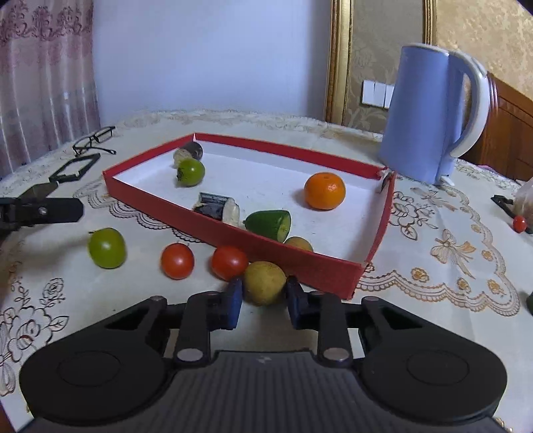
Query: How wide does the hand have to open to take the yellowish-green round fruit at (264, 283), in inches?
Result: about 0.9 inches
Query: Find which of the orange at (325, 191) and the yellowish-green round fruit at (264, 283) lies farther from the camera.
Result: the orange
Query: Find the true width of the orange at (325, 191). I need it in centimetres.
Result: about 4.4 centimetres
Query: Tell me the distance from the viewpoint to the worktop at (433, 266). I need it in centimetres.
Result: about 18.9 centimetres
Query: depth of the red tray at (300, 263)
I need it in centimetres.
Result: about 16.5 centimetres
